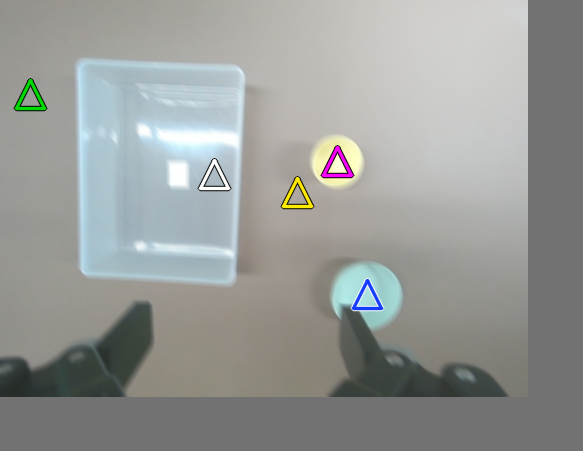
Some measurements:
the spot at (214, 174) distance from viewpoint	22.4 in
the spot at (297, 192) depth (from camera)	22.4 in
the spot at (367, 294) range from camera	23.1 in
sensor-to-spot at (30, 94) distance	21.9 in
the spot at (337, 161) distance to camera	21.7 in
